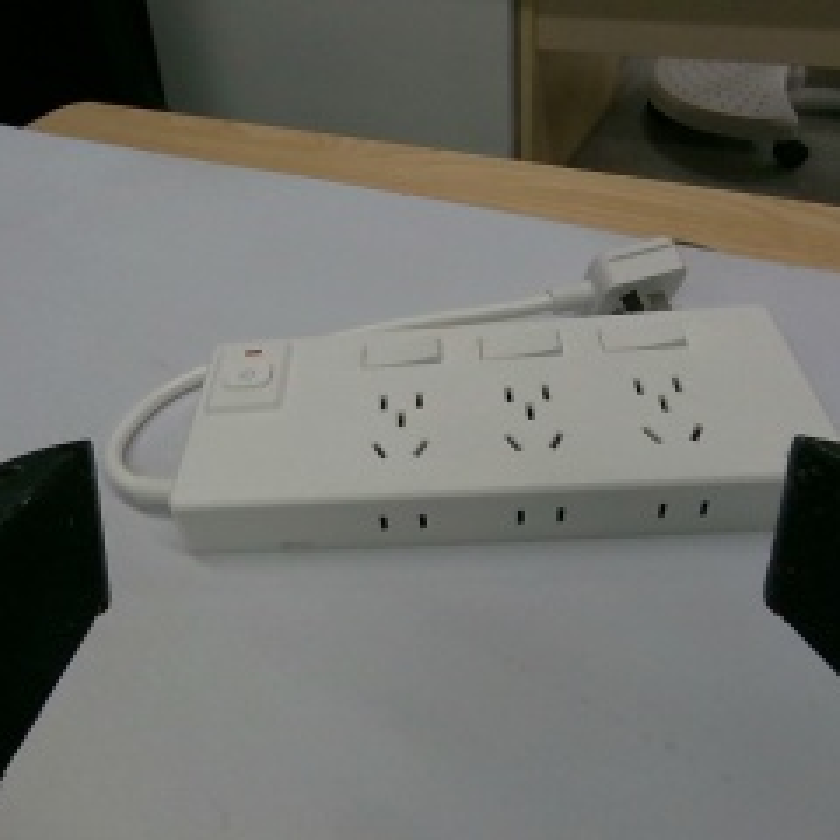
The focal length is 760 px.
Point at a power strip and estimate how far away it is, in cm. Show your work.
Location: (586, 428)
Edge pixels: (191, 444), (823, 415)
Size in pixels = sqrt((823 - 191)**2 + (444 - 415)**2) = 633 px
Physical size ~ 20.8 cm
Depth = focal length * physical size / size in pixels = 760 * 20.8 / 633 = 25.0 cm
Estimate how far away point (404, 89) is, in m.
1.549
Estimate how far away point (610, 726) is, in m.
0.202
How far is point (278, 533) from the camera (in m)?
0.251
